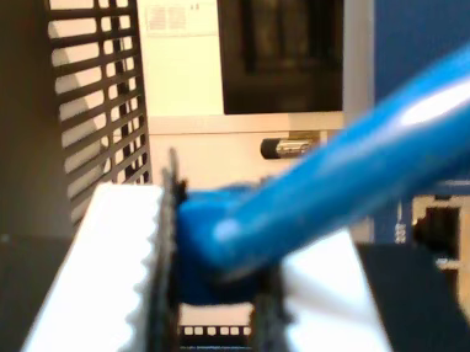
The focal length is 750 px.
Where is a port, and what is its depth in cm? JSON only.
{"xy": [434, 232], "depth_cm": 17.2}
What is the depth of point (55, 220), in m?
0.400
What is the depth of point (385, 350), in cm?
7.3
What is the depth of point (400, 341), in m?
0.075
